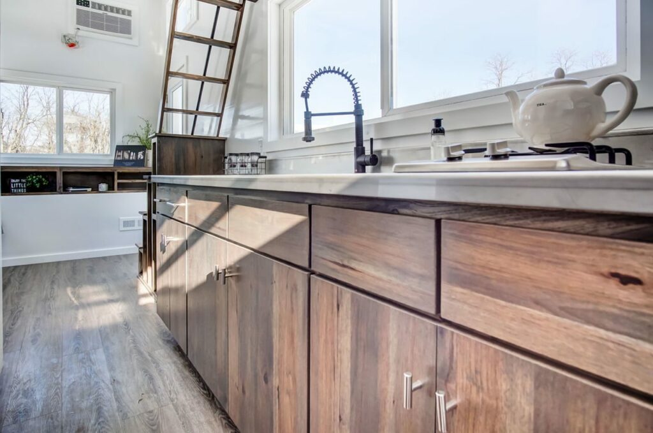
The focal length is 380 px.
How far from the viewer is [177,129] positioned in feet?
15.1

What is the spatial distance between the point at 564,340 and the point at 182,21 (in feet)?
15.4

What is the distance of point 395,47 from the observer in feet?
5.15

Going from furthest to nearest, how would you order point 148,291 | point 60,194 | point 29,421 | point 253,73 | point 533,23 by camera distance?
point 60,194 → point 148,291 → point 253,73 → point 29,421 → point 533,23

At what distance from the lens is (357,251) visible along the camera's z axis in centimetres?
71

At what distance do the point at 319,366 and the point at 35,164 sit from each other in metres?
5.03

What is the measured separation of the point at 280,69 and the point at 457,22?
4.07 ft

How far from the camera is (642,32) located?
85 centimetres

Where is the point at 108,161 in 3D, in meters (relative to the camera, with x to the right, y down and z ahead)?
(-2.78, -0.70, 4.84)

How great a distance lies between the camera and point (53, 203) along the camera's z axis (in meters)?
4.29

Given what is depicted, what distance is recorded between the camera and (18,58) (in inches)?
169

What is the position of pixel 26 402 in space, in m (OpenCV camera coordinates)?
(-1.26, 0.78, 1.59)

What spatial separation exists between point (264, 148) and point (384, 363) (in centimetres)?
187

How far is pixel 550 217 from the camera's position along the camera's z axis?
0.43 metres

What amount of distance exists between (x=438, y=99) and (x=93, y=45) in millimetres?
4943

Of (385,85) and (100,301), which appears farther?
(100,301)

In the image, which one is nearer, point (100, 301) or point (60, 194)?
point (100, 301)

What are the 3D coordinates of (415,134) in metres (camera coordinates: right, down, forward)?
(0.31, -0.29, 1.34)

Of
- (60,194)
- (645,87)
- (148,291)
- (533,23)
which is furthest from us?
(60,194)

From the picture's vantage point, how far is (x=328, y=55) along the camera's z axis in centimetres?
202

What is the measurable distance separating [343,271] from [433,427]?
30 cm

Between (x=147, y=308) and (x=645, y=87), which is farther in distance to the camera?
(x=147, y=308)

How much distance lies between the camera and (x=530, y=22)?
3.75ft
